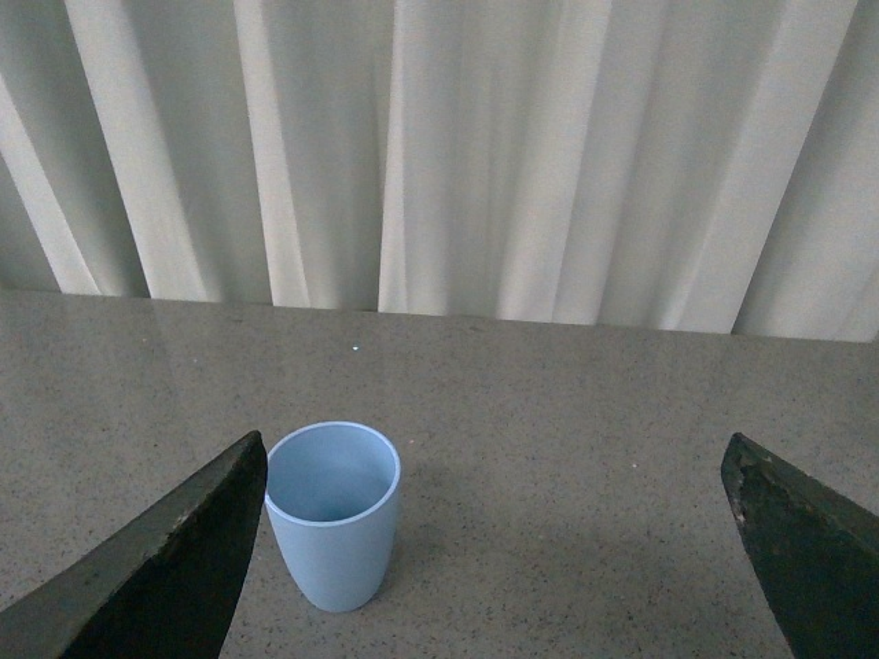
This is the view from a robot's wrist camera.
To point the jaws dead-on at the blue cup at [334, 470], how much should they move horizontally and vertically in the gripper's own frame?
left: 7.7 centimeters and down: 18.5 centimeters
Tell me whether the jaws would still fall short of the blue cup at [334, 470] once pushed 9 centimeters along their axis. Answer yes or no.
yes
